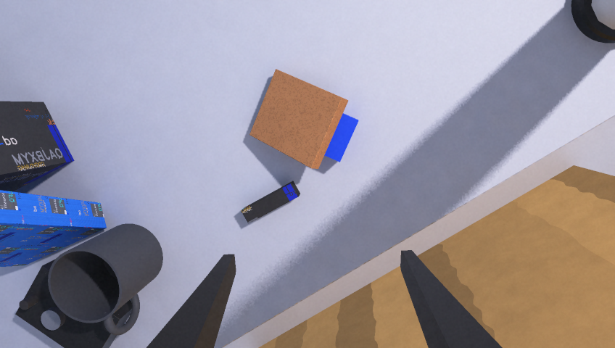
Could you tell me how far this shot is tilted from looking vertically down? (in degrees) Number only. 11
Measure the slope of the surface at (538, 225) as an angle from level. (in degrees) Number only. 90
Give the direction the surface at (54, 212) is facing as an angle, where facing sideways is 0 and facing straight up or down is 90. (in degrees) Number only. 0
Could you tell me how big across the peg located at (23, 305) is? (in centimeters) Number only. 1.3
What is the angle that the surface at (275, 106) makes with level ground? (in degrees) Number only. 23
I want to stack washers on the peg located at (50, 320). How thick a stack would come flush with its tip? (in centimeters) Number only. 1.0
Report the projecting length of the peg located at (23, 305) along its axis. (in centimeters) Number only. 1.7
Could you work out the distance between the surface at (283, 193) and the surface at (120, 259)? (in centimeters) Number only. 20.4
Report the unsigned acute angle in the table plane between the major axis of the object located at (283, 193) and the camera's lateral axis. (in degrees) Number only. 30
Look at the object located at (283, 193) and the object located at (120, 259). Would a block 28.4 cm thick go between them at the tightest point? no
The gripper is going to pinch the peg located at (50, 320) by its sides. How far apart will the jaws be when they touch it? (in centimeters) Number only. 2.8
